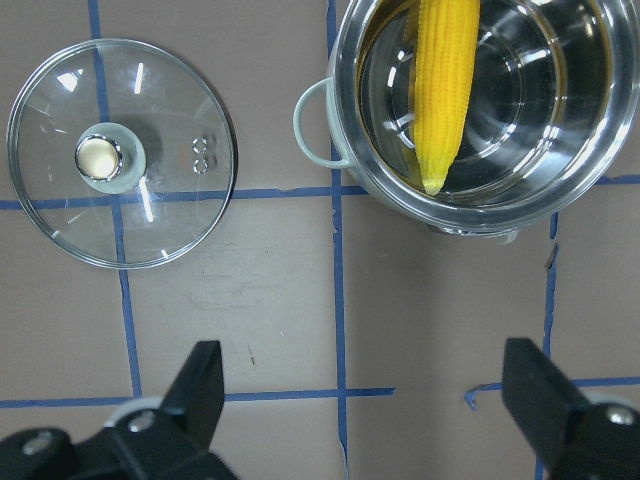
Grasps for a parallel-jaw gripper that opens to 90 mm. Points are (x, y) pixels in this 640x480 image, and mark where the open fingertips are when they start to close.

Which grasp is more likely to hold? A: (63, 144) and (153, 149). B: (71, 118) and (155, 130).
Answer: A

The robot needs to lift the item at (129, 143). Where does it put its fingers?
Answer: [[66, 163], [158, 156]]

